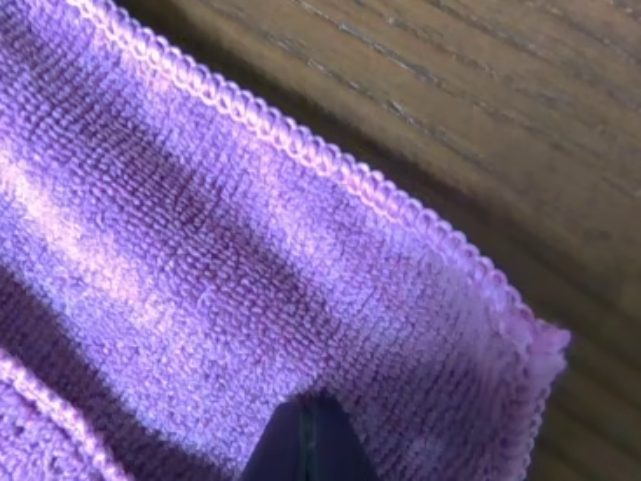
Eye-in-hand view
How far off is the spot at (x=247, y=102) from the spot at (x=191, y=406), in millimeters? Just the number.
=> 55
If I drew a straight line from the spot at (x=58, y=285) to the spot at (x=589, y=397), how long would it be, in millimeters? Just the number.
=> 95
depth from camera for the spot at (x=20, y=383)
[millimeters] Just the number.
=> 104
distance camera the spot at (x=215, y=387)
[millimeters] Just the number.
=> 100
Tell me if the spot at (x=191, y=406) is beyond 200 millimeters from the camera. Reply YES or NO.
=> NO
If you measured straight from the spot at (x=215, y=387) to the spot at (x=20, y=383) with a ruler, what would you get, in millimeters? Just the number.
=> 38
